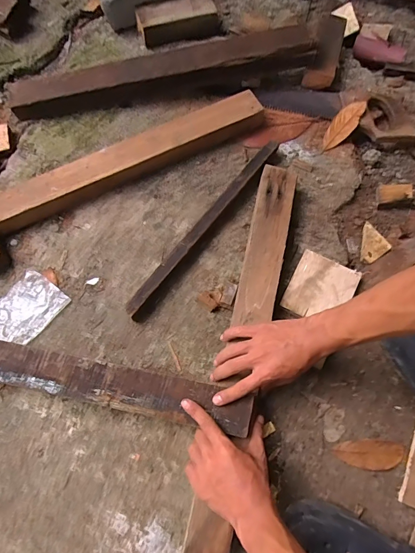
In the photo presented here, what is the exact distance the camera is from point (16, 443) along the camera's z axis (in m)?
0.528

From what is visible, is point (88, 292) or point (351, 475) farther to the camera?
point (88, 292)

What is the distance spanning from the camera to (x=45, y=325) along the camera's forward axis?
591 mm

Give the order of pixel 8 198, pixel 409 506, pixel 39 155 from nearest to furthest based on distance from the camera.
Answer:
pixel 409 506
pixel 8 198
pixel 39 155

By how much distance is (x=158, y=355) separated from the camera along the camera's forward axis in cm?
57.5

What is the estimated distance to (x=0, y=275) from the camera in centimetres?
62.6

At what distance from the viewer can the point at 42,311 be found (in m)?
0.598

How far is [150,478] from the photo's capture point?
50.8cm

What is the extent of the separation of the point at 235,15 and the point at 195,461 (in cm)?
86.0

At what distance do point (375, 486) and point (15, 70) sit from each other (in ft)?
3.321

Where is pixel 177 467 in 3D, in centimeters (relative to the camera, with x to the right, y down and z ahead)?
(-4.4, 28.4, 51.2)

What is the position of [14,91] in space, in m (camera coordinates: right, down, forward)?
(-0.351, -0.333, 0.700)

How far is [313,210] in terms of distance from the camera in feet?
2.179

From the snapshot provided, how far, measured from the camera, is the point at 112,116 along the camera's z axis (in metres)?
0.732

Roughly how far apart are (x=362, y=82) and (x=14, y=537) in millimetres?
987

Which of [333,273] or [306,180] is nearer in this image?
[333,273]

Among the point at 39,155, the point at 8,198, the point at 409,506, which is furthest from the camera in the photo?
the point at 39,155

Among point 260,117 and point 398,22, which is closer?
point 260,117

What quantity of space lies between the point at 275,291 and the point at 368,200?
0.947ft

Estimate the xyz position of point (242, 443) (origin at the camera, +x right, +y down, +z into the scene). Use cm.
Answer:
(4.8, 22.9, 47.4)

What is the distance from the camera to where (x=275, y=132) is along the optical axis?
71.4cm

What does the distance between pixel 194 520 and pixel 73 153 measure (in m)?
0.647

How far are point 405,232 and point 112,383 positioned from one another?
565mm
